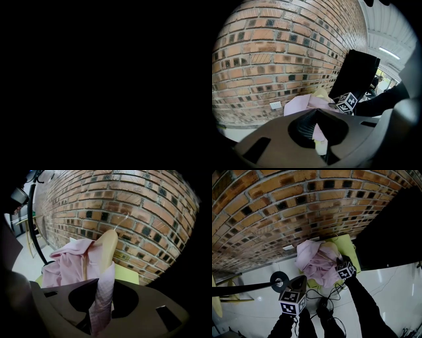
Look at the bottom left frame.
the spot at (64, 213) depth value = 31 centimetres.
